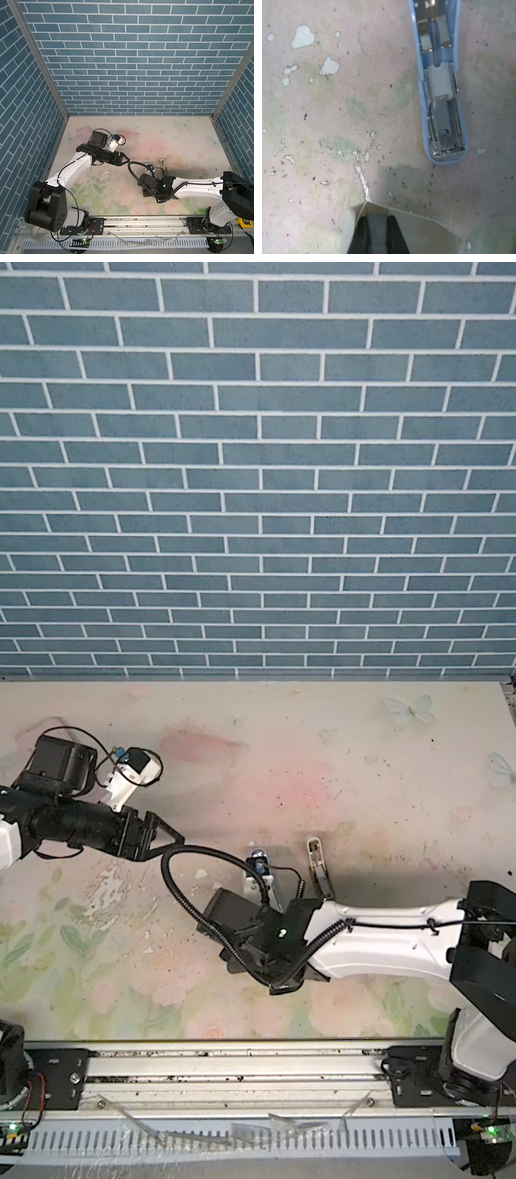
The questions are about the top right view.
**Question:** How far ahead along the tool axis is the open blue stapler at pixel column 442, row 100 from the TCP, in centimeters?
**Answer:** 3.5 centimeters.

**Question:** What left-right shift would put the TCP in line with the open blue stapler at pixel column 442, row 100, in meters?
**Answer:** Right 0.044 meters.

